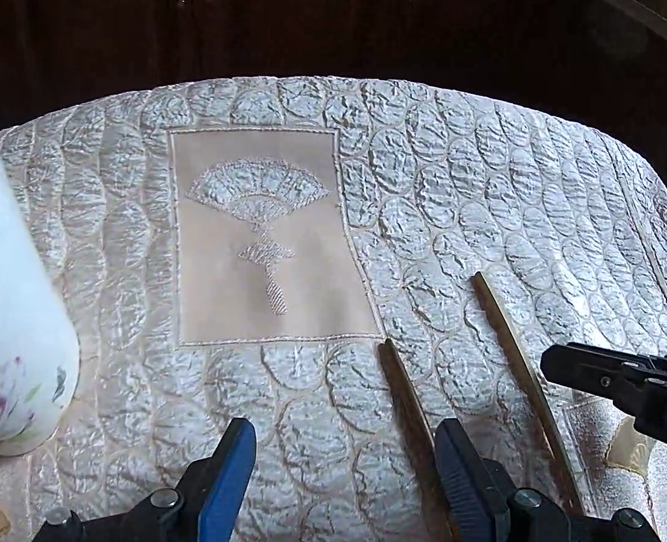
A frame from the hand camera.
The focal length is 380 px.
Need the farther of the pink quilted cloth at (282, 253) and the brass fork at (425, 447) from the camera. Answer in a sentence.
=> That's the pink quilted cloth.
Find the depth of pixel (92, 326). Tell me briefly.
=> Somewhere near 0.163 metres.
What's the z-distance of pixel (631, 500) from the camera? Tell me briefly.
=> About 0.136 metres from the camera.
